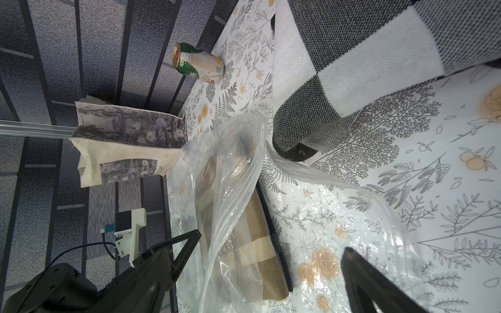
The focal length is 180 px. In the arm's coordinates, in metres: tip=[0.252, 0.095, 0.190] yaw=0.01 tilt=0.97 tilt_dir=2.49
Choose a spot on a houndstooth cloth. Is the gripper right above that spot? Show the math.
Houndstooth cloth: pixel (355, 50)
Going straight down, the gripper lands at: (367, 209)
Gap right in the picture ≈ 0.022 m, ignoring height (the point only appears left of the landing spot because of the viewpoint)
Gap up in the picture ≈ 0.142 m
Picture right, in the arm's axes = (cos(yaw), sin(yaw)) = (cos(0.01), sin(0.01)) = (1.000, 0.010)
Picture up, in the arm's axes = (-sin(yaw), cos(yaw)) = (-0.010, 1.000)
Move = gap right * picture right + gap up * picture up = 0.022 * (1.000, 0.010) + 0.142 * (-0.010, 1.000) = (0.021, 0.142) m
New position = tip + move = (0.252, 0.095) + (0.021, 0.142) = (0.273, 0.237) m
Length of the move = sqrt(0.021^2 + 0.142^2) = 0.144 m
Lined up (within 0.02 m)? 0.144 >= 0.02, so no
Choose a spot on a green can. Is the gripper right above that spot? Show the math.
Green can: pixel (195, 63)
Going straight down, the gripper lands at: (367, 209)
Gap right in the picture ≈ -0.320 m
Gap up in the picture ≈ 0.281 m
Picture right, in the arm's axes = (cos(yaw), sin(yaw)) = (cos(0.01), sin(0.01)) = (1.000, 0.010)
Picture up, in the arm's axes = (-sin(yaw), cos(yaw)) = (-0.010, 1.000)
Move = gap right * picture right + gap up * picture up = -0.320 * (1.000, 0.010) + 0.281 * (-0.010, 1.000) = (-0.323, 0.278) m
New position = tip + move = (0.252, 0.095) + (-0.323, 0.278) = (-0.071, 0.373) m
Length of the move = sqrt((-0.323)^2 + 0.278^2) = 0.426 m
Lined up (within 0.02 m)? 0.426 >= 0.02, so no
